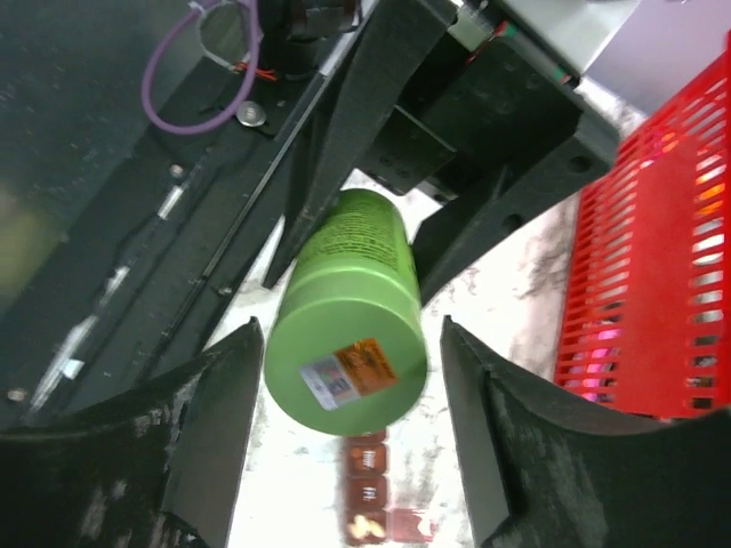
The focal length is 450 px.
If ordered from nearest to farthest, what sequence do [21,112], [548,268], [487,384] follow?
[487,384] < [21,112] < [548,268]

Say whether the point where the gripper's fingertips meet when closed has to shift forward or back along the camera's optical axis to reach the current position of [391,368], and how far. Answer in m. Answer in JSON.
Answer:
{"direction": "back", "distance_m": 0.018}

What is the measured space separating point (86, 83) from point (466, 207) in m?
0.44

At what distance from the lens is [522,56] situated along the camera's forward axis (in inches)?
5.77

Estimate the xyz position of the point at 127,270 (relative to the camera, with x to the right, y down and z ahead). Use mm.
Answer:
(-223, -6, 413)

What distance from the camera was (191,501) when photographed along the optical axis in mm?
90

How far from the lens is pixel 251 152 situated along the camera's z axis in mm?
477

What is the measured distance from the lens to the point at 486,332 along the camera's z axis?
1.644 feet

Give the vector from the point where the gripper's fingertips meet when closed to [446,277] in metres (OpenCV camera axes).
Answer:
(0.038, -0.019, 0.038)

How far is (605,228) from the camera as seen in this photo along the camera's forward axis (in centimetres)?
49.3

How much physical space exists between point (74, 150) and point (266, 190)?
7.22 inches

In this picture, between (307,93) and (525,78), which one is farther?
(307,93)

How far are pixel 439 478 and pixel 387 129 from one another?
372 millimetres

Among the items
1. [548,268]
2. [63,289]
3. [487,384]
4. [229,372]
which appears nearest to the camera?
[487,384]

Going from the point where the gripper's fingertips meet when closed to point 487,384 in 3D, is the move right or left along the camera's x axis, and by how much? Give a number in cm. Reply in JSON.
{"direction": "right", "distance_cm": 3.1}

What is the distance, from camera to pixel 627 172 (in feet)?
1.60

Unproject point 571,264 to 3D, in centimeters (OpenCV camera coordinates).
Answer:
(24.5, -1.5, 53.9)

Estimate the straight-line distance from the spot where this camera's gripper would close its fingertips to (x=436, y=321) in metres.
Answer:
0.35

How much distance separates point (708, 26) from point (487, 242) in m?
0.60

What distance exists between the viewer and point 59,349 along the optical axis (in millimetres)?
382

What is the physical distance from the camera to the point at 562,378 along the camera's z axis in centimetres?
48.0

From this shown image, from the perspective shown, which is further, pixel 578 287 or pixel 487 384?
pixel 578 287

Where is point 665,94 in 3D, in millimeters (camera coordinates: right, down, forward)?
(430, -264, 642)

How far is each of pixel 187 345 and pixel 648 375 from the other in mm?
401

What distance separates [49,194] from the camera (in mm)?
410

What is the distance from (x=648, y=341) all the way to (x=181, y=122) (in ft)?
1.60

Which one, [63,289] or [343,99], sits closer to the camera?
[343,99]
